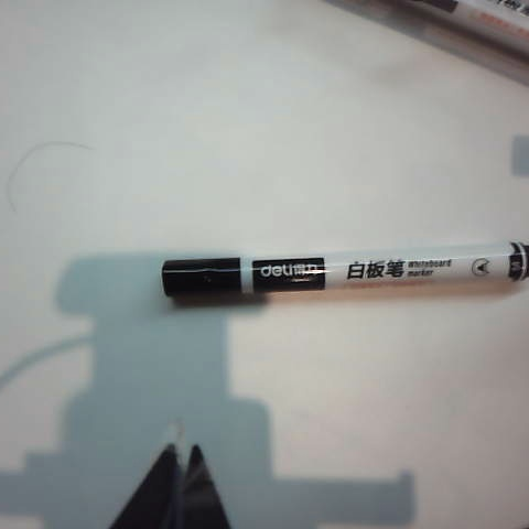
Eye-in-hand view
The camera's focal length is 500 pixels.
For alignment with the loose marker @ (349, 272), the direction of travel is right.
